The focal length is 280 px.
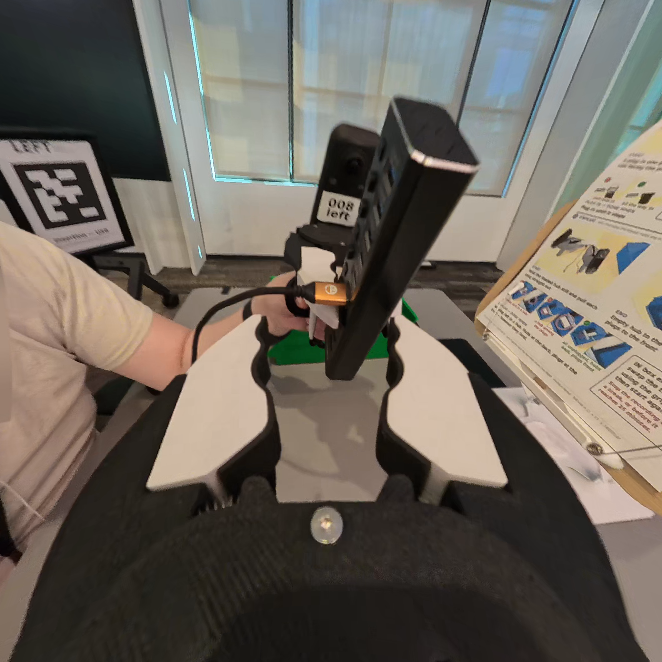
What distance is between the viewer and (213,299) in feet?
2.424

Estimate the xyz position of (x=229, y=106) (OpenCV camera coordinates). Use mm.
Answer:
(-844, -1871, 2310)

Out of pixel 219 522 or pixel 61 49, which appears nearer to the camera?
pixel 219 522

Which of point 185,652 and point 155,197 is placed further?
point 155,197

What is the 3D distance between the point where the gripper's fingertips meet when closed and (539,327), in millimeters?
362

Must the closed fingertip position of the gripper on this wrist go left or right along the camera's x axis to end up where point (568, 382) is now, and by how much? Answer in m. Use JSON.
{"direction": "right", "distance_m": 0.277}

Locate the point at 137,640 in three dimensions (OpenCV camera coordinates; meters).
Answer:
(-0.027, 0.043, 0.038)

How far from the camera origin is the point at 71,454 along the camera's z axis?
1.207 ft

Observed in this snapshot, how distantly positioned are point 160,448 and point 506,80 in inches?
144.10

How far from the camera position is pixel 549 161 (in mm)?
2692

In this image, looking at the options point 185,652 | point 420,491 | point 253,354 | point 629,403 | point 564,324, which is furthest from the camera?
point 564,324

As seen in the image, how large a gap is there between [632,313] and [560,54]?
3.506 m

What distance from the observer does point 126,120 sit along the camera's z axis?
1.120m

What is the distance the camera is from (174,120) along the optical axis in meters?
2.141

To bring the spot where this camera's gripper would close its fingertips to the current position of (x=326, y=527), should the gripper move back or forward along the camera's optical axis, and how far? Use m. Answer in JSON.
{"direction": "back", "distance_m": 0.093}

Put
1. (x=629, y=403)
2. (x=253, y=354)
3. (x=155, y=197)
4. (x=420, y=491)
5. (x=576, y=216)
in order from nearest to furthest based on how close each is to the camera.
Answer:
(x=420, y=491) < (x=253, y=354) < (x=629, y=403) < (x=576, y=216) < (x=155, y=197)

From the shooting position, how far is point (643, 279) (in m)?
0.289

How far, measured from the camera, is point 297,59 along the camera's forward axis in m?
2.211

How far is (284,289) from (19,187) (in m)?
0.930

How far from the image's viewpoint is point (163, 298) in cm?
200.3

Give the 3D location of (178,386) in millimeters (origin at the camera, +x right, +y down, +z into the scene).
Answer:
(-47, 17, 86)

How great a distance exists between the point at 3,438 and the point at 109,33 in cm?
143.1

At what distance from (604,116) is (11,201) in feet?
13.167

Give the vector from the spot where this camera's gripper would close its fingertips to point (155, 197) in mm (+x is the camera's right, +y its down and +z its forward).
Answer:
(-1490, -1127, 2217)

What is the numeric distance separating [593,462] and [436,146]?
0.541m

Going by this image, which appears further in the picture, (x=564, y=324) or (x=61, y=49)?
(x=61, y=49)

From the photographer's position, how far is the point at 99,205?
31.70 inches
